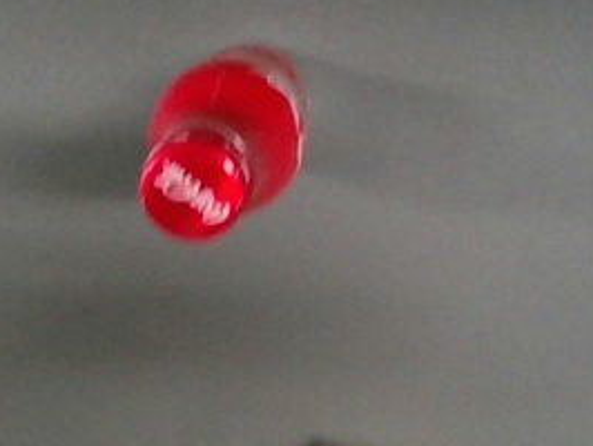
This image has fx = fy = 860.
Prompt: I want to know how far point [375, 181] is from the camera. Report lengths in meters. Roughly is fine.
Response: 0.39 m

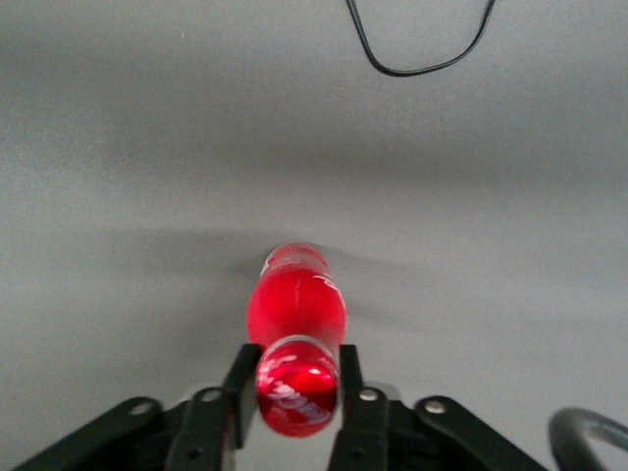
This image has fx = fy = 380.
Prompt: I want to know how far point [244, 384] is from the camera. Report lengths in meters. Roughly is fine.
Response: 0.12 m

